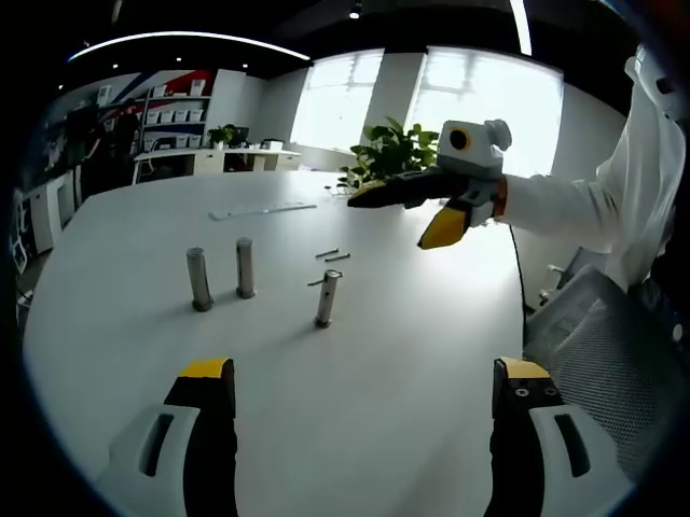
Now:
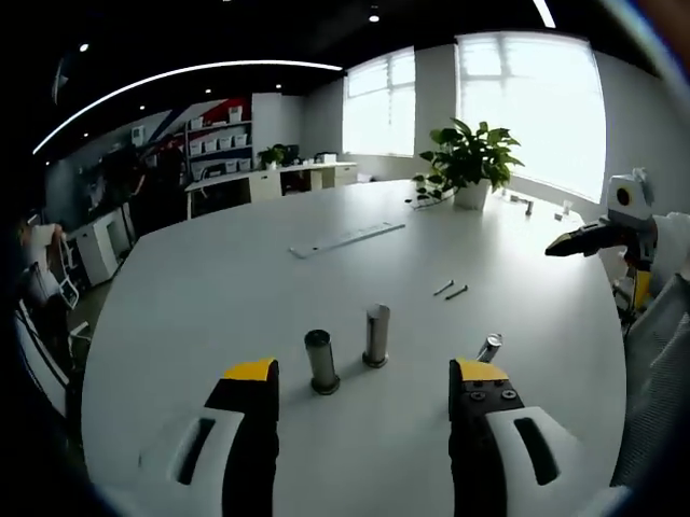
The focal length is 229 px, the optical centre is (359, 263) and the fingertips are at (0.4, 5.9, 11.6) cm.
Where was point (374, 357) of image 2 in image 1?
[243, 287]
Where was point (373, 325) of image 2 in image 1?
[240, 254]
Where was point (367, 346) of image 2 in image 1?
[238, 276]
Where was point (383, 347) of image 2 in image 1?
[249, 278]
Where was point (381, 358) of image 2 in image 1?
[249, 289]
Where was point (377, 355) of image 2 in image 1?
[246, 286]
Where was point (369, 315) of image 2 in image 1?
[238, 244]
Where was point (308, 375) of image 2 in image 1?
[190, 298]
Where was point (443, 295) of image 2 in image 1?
[324, 258]
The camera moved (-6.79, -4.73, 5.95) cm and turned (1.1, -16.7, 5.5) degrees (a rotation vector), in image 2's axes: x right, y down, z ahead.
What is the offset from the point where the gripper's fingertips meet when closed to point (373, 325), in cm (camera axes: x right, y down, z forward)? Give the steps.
Same point in image 1: (240, 254)
Lens distortion: small
Corrected for the turn = (240, 254) rotated by (-1.1, 16.7, -5.5) degrees = (315, 266)
Disparity in y = 266 - 325 = -59 px
Pixels from centre = 266 - 263 = 3 px
Depth = (focal length · move down - pixels from centre · move ahead) / disparity = (229 · (-4.73) - 3 · 5.95) / (-59) = (-1083.17 - 17.85) / (-59) = -1101.02 / (-59) = 18.7 cm
Right of the camera ≈ 1.2 cm
Down from the camera ≈ 5.2 cm
From the fingertips = (right, down, depth) - fingertips = (1.2, 5.2, 18.7) - (0.4, 5.9, 11.6) = (0.8, -0.7, 7.1) cm
Between the fingers? no
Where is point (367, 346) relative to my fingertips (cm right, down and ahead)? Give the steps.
Same point in image 1: (238, 276)
Lens distortion: small
Corrected for the turn = (238, 276) rotated by (-1.1, 16.7, -5.5) degrees = (315, 286)
Disparity in y = 286 - 346 = -60 px
Pixels from centre = 286 - 263 = 23 px
Depth = (focal length · move down - pixels from centre · move ahead) / disparity = (229 · (-4.73) - 23 · 5.95) / (-60) = (-1083.17 - 136.85) / (-60) = -1220.02 / (-60) = 20.3 cm
Right of the camera ≈ 0.7 cm
Down from the camera ≈ 7.7 cm
From the fingertips = (right, down, depth) - fingertips = (0.7, 7.7, 20.3) - (0.4, 5.9, 11.6) = (0.3, 1.8, 8.7) cm
Between the fingers? no
